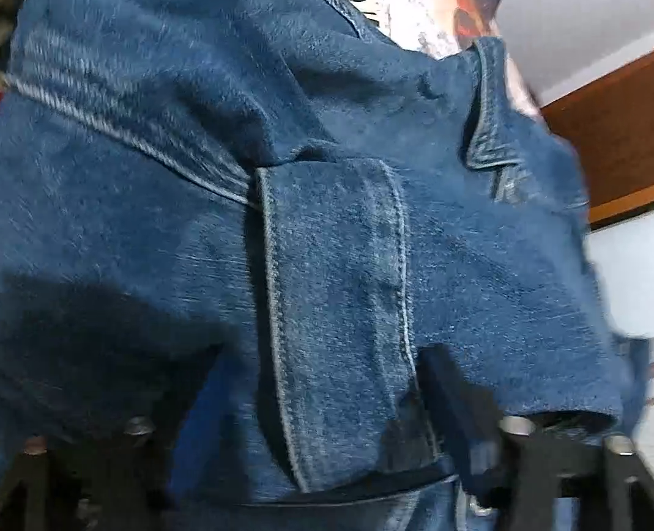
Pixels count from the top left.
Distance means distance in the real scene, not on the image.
Euclidean distance the spot at pixel (465, 74) to the spot at pixel (495, 87):
32 mm
Euclidean distance the spot at pixel (255, 239) to the spot at pixel (588, 127):
2211 mm
Euclidean distance the spot at pixel (159, 344) to the spot at pixel (274, 36):
116 mm
